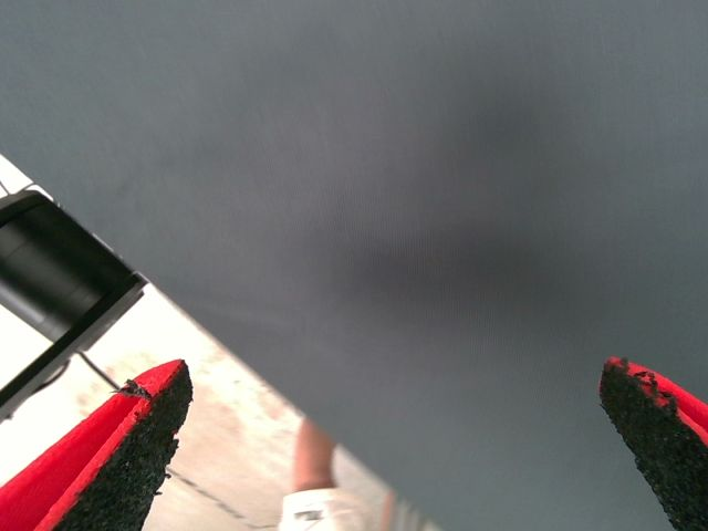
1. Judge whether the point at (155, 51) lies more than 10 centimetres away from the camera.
yep
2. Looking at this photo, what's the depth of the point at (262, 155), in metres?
0.183
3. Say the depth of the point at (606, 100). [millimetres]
143
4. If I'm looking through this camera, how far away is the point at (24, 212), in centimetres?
49.5
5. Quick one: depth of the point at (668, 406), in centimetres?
7.6
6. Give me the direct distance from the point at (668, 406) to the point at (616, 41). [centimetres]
11.4
